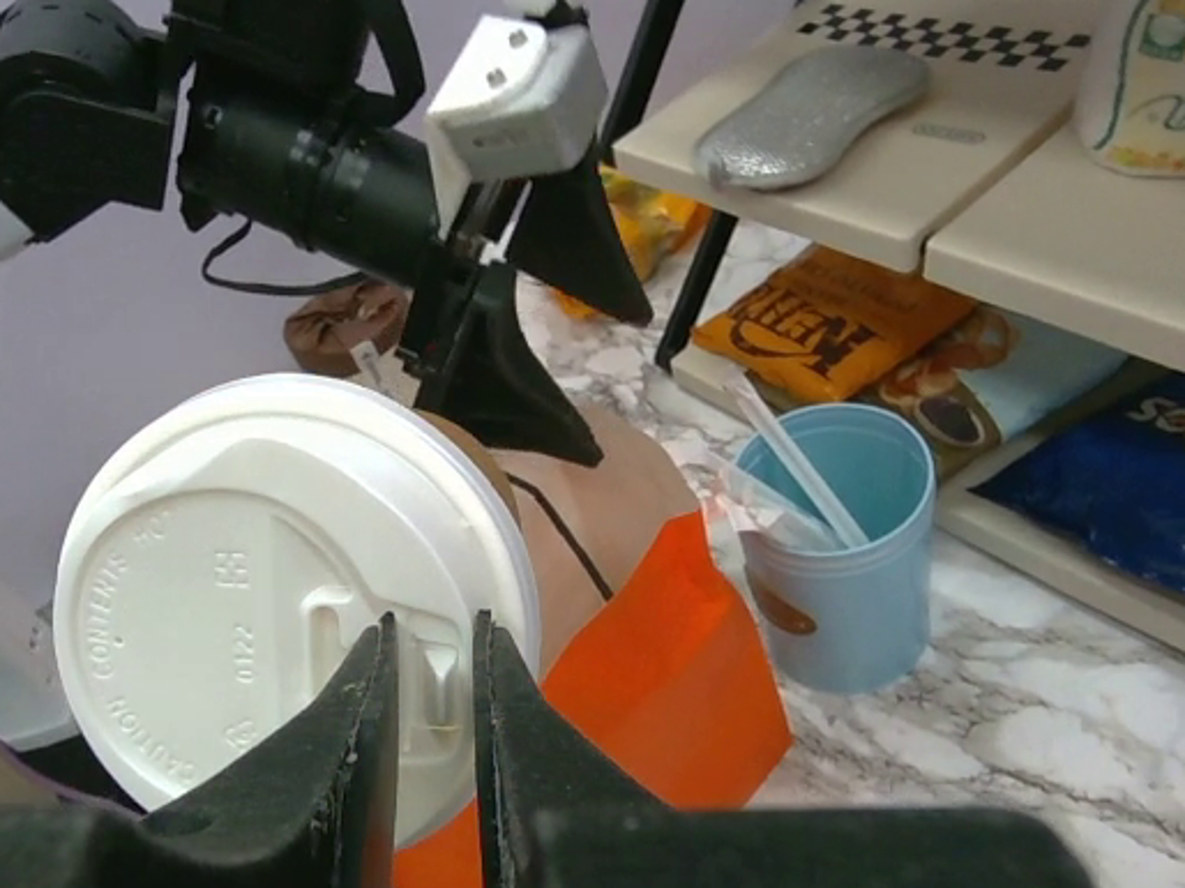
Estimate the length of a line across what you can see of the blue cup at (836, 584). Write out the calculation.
True size: about 17.7 cm
Endpoints: (833, 690), (843, 404)
Size in the image = sqrt((843 - 833)^2 + (690 - 404)^2) = 286 px
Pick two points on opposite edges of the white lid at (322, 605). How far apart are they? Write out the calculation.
True size: about 8.4 cm
Endpoints: (61, 569), (539, 635)
Size in the image = sqrt((539 - 61)^2 + (635 - 569)^2) = 483 px
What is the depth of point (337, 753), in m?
0.090
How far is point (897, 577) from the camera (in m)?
0.483
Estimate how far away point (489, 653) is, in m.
0.124
